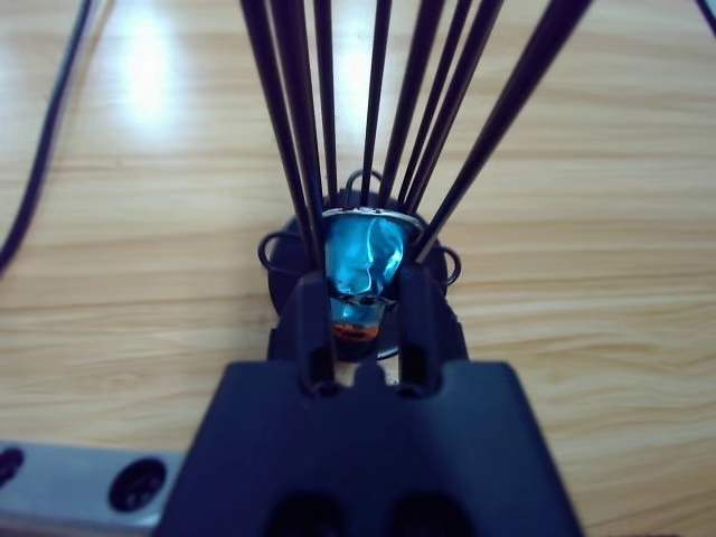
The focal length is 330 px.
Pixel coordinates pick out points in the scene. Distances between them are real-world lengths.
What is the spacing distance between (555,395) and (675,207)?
189 millimetres

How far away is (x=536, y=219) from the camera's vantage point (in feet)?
0.786

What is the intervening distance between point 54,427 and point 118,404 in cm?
3.4

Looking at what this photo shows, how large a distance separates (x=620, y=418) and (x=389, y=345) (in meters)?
0.157

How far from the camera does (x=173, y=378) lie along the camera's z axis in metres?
0.184

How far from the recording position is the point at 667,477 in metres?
0.199

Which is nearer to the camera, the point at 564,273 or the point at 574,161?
the point at 564,273

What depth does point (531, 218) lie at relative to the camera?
239 mm

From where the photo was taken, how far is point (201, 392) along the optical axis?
0.183 m

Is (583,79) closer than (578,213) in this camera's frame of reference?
No

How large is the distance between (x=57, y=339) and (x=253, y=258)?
115 mm

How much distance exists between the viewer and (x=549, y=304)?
22.3 cm

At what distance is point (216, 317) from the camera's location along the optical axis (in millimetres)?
196

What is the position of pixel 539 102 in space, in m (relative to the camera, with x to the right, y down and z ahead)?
(0.141, -0.149, 0.270)

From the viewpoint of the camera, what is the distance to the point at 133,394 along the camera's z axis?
0.179 m

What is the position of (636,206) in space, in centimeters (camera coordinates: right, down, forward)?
(20.6, -6.0, 25.3)

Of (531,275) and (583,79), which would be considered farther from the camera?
(583,79)

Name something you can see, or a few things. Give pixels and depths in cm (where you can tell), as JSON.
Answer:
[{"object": "shiny blue capsule", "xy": [360, 261], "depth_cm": 10.3}, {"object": "rods", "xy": [374, 101]}]
